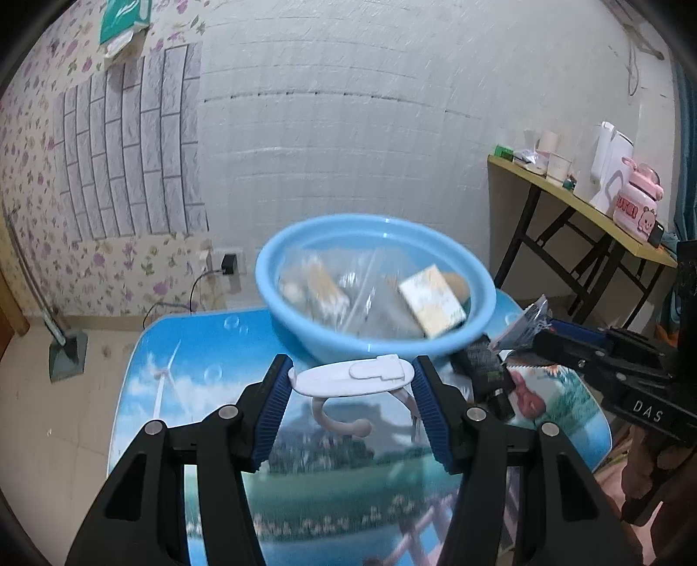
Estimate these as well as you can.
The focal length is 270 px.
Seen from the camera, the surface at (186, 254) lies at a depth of 0.765 meters.
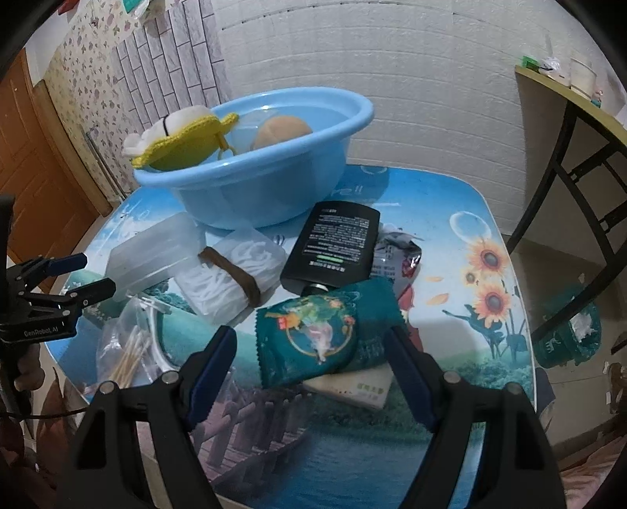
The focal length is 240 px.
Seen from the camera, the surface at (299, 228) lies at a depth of 0.225 meters.
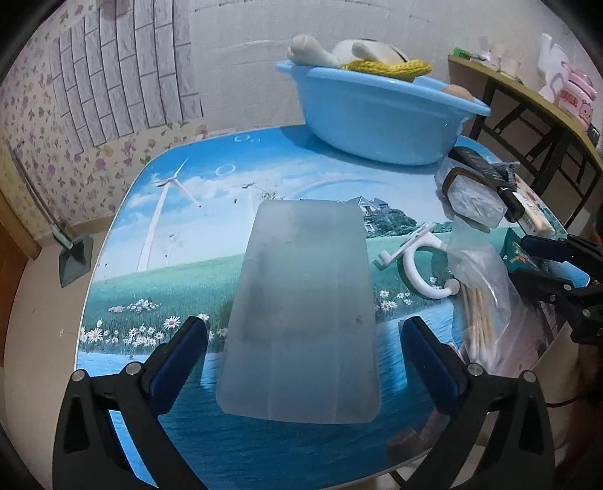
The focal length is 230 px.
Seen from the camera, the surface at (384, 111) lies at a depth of 0.158 meters.
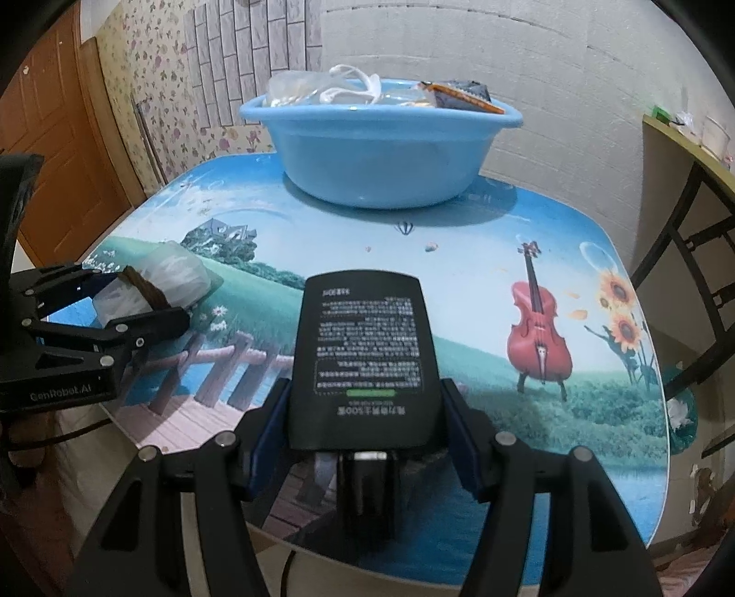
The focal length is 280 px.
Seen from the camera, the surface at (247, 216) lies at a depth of 0.227 meters.
